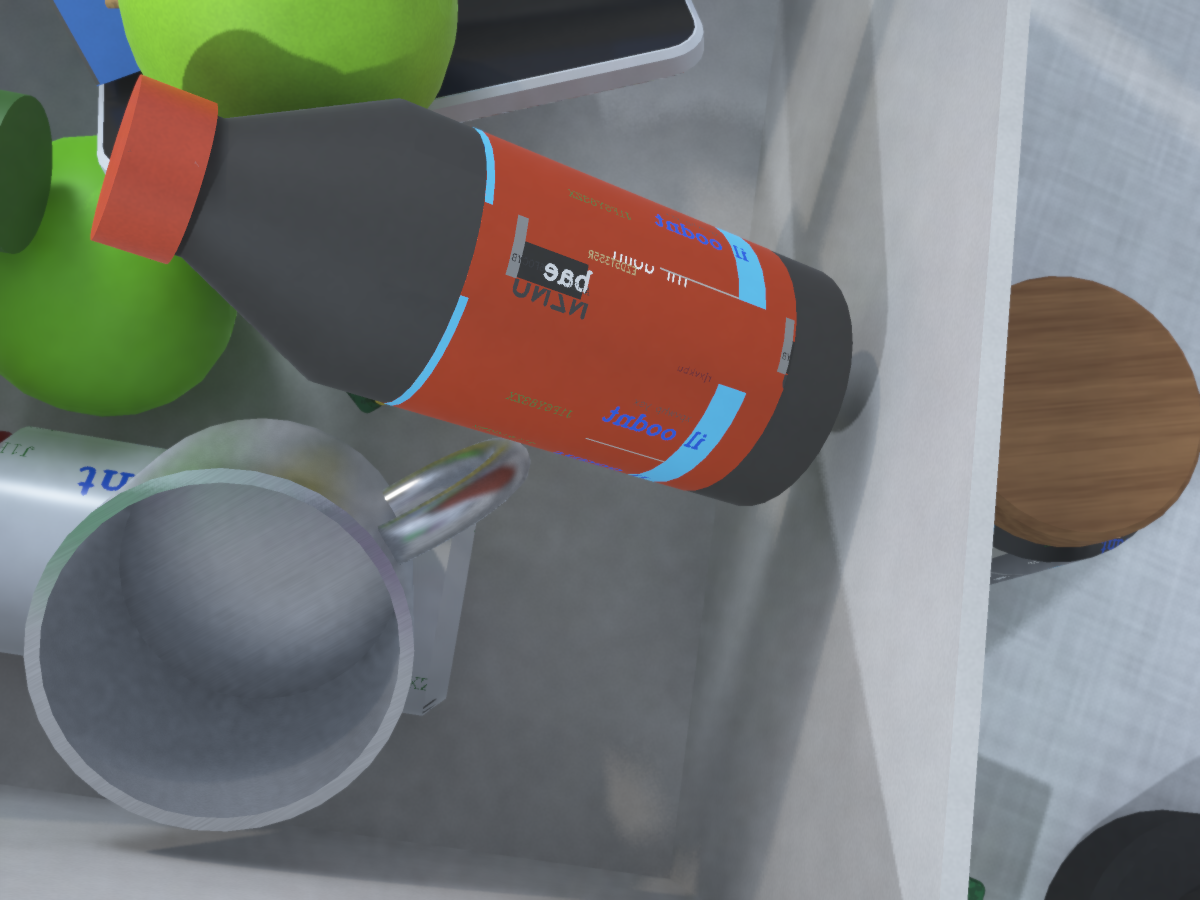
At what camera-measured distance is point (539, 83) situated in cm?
29.2

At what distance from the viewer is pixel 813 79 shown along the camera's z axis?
389 mm

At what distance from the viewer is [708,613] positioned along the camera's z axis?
16.09 inches

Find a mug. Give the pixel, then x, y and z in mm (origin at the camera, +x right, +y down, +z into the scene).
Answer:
(244, 619), at (-95, 45, 332)

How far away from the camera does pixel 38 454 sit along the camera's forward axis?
346 millimetres

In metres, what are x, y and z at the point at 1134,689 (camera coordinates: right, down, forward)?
(0.187, 0.084, 0.435)

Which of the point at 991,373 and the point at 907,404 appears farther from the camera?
the point at 907,404

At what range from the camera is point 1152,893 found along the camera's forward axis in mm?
385

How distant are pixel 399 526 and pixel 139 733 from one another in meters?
0.081

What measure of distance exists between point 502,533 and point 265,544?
0.103 meters

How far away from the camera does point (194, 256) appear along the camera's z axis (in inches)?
8.64

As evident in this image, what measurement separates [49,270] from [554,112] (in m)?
0.191

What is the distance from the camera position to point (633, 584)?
1.371 ft

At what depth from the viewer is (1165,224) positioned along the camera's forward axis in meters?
0.478

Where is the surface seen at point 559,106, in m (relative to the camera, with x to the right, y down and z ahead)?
(-0.015, -0.125, 0.453)

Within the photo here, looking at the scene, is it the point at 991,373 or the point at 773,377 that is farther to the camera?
the point at 773,377

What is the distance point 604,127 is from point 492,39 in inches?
6.14

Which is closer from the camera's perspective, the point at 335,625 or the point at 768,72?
the point at 335,625
